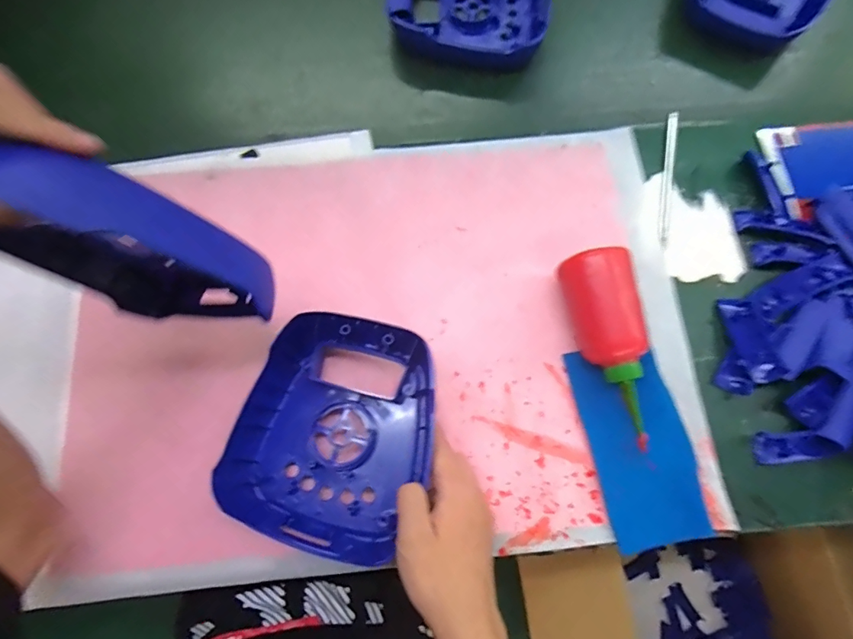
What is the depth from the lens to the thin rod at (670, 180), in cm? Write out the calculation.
Edges: (674, 111), (661, 246)
Real size parallel to the image plane: about 14.4 cm
Size in pixels = sqrt((674 - 661)^2 + (246 - 111)^2) = 136 px
Focal length: about 450 px
Depth = focal length * real size / size in pixels = 450 * 14.4 / 136 = 47.6 cm
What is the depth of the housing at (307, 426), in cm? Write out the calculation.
Edges: (391, 324), (290, 546)
Real size parallel to the image plane: about 20.2 cm
Size in pixels = sqrt((391 - 290)^2 + (546 - 324)^2) = 244 px
Depth = focal length * real size / size in pixels = 450 * 20.2 / 244 = 37.3 cm
